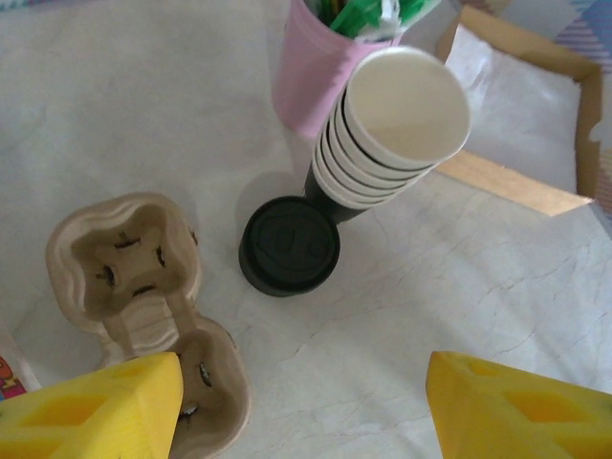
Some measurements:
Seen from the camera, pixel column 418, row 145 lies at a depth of 0.26 meters.
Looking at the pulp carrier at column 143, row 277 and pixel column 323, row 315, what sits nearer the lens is the pulp carrier at column 143, row 277.
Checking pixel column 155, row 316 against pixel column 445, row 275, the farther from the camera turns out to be pixel column 445, row 275.
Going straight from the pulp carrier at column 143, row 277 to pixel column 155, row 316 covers 0.06 meters.
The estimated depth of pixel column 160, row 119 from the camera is 0.42 meters.
